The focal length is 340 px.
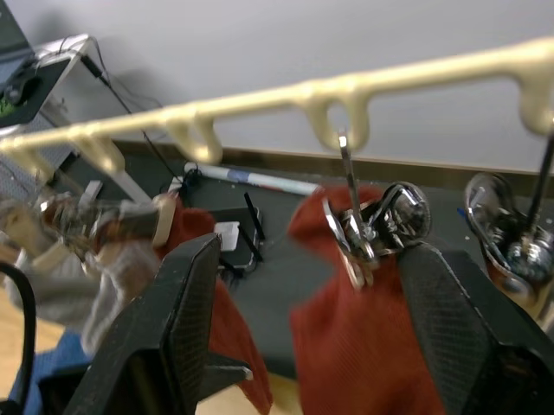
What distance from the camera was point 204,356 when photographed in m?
0.08

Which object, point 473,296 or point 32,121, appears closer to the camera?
point 473,296

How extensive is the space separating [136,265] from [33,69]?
1.04 meters

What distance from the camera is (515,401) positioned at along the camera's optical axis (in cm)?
6.3

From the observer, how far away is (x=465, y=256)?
7.9 cm

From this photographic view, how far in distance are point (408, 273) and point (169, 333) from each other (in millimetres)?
65

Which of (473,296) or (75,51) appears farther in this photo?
(75,51)

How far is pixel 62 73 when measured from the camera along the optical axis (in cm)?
89.6

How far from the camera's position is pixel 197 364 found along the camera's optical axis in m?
0.07

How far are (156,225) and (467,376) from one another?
0.15 meters

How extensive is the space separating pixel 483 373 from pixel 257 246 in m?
0.98

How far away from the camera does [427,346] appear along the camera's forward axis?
81 millimetres

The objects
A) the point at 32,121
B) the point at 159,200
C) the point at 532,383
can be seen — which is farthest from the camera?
the point at 32,121

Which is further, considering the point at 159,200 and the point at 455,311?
the point at 159,200

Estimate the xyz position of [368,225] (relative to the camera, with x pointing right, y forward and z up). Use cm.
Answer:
(2.6, 9.9, -0.6)

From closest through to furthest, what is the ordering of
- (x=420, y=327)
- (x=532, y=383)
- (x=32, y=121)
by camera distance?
(x=532, y=383)
(x=420, y=327)
(x=32, y=121)

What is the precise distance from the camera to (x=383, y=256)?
0.10m

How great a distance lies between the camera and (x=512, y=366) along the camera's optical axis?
0.195 ft

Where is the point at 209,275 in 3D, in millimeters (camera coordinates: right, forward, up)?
(-18, 89, -18)

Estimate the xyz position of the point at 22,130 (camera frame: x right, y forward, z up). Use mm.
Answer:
(-641, 845, 193)

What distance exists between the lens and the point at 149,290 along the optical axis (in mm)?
71

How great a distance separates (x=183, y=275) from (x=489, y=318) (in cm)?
6.1
